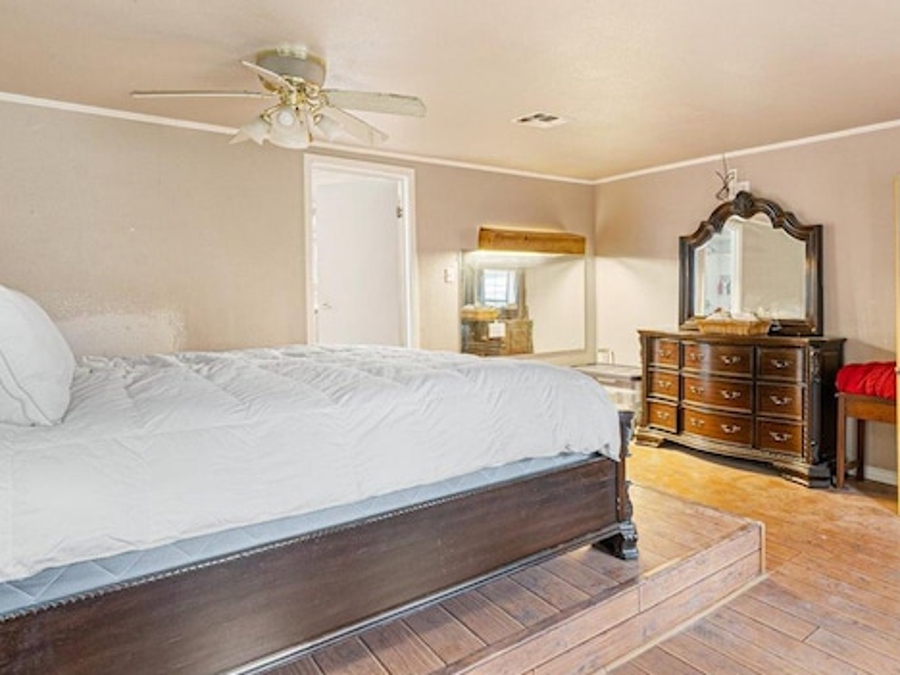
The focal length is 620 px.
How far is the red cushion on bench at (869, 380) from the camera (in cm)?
390.6
